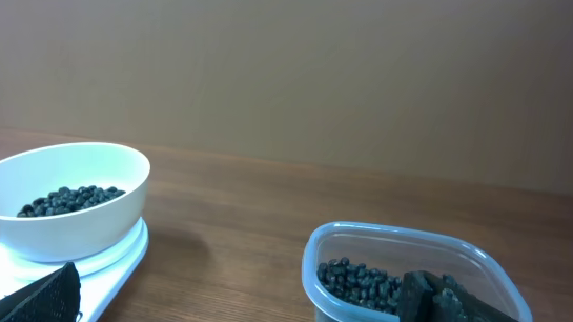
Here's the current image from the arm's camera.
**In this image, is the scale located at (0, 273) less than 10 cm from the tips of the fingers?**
No.

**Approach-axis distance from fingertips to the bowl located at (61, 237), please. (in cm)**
16.2 cm.

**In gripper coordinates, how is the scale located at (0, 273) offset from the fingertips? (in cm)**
23.4 cm left; 15.9 cm down; 17.5 cm forward.

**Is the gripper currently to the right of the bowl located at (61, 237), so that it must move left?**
Yes.

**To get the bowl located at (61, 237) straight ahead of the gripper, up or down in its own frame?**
Down.

